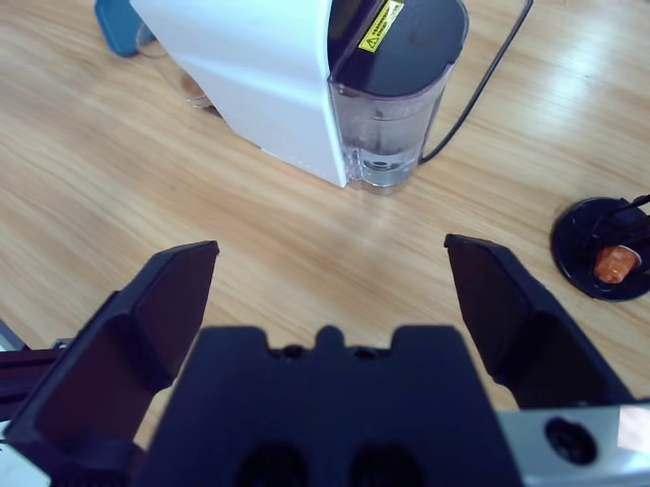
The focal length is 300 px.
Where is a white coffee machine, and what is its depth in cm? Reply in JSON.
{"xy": [330, 83], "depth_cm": 20.9}
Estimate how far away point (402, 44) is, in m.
0.20
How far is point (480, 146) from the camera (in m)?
0.36
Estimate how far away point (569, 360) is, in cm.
6.5
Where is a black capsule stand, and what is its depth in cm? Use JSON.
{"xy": [596, 223], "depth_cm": 30.8}
